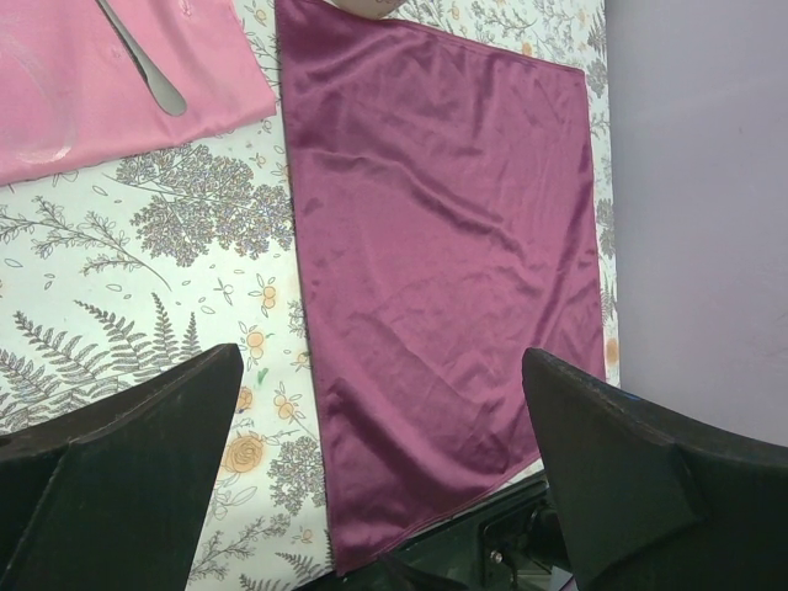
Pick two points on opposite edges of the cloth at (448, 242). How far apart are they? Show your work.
Actual span ~ 48.4 cm
Opposite edges: (427, 28), (475, 500)
Span in the image = sqrt((475 - 427)**2 + (500 - 28)**2) = 474 px
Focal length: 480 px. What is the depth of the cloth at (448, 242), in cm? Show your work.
Distance = focal length * actual span / span in the image = 480 * 48.4 / 474 = 49.0 cm
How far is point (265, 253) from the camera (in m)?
0.36
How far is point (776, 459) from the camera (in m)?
0.07
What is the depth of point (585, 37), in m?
0.68
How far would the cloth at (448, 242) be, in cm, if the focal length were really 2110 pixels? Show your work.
Distance = focal length * actual span / span in the image = 2110 * 48.4 / 474 = 215.5 cm
